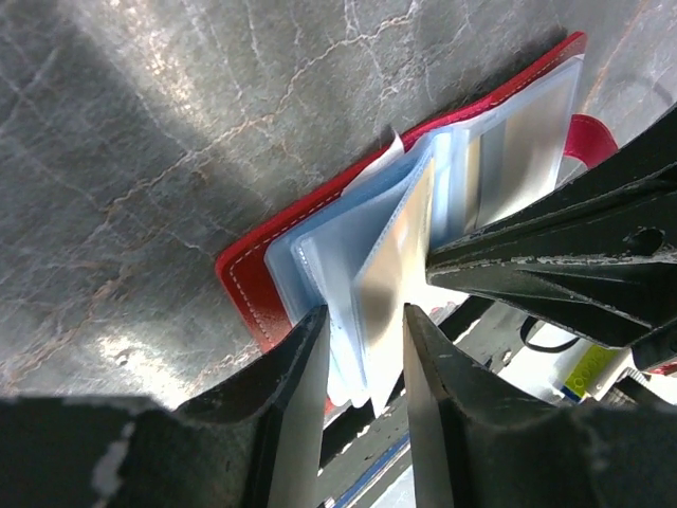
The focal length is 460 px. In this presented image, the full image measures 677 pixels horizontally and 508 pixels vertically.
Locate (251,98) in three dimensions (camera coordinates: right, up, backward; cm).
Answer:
(-1.9, 3.4, -10.1)

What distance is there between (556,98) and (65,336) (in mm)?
173

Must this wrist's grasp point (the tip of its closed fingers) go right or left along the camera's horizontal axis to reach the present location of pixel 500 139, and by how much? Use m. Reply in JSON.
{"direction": "right", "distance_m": 0.049}

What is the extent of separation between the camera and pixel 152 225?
0.340 feet

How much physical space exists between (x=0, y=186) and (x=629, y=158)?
15.2 centimetres

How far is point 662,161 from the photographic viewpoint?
4.72 inches

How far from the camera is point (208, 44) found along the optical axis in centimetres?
9.0

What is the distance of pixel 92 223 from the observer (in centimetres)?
9.5

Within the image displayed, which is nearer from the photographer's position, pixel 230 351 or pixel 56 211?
pixel 56 211

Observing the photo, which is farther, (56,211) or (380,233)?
(380,233)

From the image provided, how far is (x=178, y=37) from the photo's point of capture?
0.086 meters

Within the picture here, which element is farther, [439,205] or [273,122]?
[439,205]

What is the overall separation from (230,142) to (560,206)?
0.342 ft

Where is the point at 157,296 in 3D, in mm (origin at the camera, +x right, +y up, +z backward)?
(-44, -10, -115)

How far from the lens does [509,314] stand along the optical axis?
0.297 metres

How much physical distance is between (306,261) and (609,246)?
88 mm

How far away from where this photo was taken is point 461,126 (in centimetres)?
14.3

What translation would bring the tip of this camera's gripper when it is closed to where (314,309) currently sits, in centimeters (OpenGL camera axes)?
(-1.6, 0.3, 1.4)

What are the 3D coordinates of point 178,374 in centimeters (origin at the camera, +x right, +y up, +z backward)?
(-4.6, -3.4, -13.4)

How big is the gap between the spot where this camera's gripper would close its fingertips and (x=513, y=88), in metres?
0.090

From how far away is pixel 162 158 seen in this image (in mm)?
96

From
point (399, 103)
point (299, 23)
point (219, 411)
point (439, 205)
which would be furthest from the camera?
point (439, 205)

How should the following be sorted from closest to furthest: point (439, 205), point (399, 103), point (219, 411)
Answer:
point (219, 411) → point (399, 103) → point (439, 205)

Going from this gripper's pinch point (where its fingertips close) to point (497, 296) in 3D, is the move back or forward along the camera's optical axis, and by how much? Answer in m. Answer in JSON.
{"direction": "forward", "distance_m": 0.028}

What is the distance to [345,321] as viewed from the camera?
150 mm

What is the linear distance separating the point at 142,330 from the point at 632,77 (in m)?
0.256

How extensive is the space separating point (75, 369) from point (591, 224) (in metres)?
0.145
